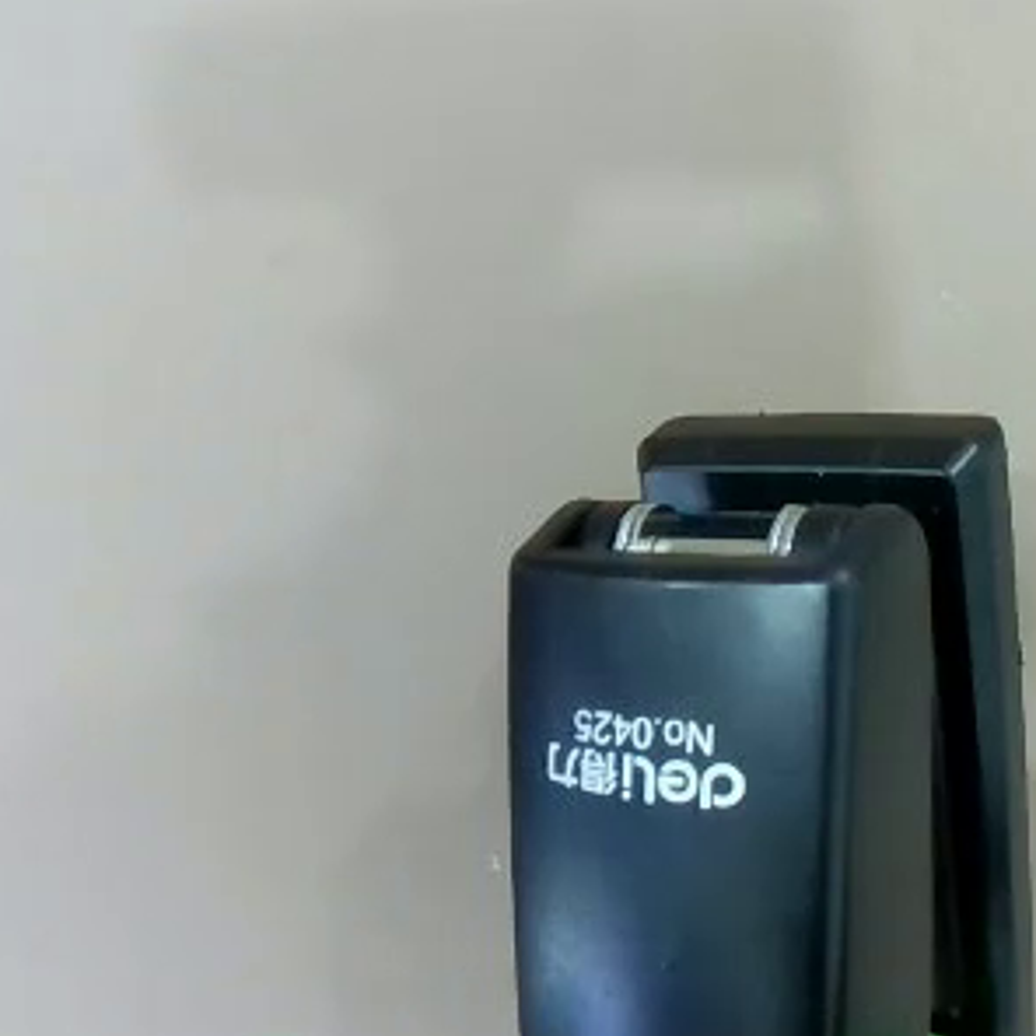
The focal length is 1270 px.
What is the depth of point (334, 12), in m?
0.132
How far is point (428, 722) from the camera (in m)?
0.161
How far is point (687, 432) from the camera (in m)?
0.110
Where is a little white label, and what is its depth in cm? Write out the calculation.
Position in the image: (624, 757)
Opposite edges: (547, 748), (738, 770)
Apparent span = sqrt((738 - 547)^2 + (770 - 748)^2) = 192 px
True span ≈ 1.4 cm
Distance = focal length * true span / apparent span = 1270 * 1.4 / 192 = 9.3 cm
